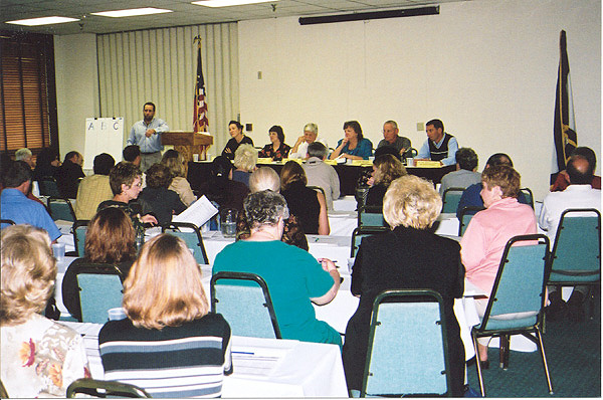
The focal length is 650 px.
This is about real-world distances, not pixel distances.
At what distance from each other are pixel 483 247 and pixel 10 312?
259cm

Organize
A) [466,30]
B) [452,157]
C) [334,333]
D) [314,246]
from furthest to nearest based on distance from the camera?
[466,30], [452,157], [314,246], [334,333]

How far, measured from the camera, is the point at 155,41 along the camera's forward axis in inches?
509

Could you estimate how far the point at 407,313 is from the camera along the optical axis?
8.41ft

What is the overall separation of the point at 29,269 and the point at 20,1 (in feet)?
28.3

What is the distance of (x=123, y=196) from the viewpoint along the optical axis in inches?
190

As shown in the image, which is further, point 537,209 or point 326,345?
point 537,209

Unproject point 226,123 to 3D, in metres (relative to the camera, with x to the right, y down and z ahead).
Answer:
(-1.41, -1.45, 12.34)

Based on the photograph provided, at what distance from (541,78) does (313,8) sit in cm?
375

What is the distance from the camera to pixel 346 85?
11250 millimetres

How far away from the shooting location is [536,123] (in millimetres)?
9852

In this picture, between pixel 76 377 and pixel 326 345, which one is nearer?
pixel 76 377

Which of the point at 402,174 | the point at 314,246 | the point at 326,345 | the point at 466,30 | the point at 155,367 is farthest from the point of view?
the point at 466,30

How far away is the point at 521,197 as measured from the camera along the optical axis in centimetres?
550

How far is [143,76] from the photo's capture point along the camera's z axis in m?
13.2

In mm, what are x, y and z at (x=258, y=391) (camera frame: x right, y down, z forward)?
(-140, 626, 2137)

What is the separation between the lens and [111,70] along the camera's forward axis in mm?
13727

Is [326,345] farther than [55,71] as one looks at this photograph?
No

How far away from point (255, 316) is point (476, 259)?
4.93ft

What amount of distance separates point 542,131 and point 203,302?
8.81 metres

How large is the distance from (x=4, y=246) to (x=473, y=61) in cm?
919

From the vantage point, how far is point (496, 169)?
392 cm

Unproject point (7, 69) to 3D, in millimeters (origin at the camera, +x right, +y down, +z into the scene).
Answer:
(-5754, -2548, 12789)
